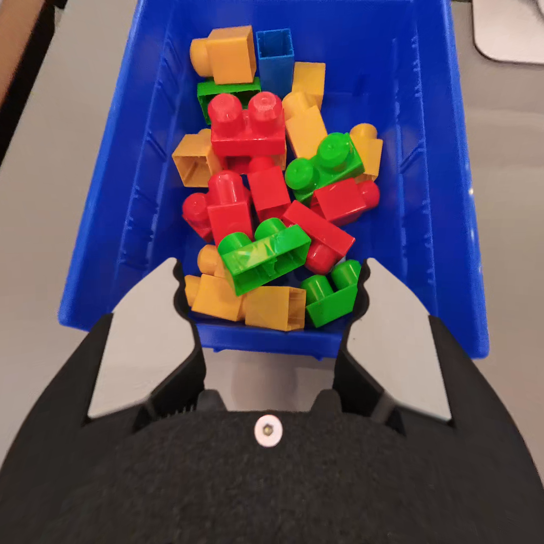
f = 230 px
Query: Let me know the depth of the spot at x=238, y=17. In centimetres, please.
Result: 20.5 centimetres
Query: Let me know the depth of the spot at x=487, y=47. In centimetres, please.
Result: 26.5 centimetres
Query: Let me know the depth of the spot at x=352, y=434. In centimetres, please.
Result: 4.8 centimetres
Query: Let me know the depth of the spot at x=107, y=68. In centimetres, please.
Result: 28.0 centimetres
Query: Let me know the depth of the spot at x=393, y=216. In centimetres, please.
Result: 18.8 centimetres
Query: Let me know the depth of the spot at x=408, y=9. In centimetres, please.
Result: 19.0 centimetres
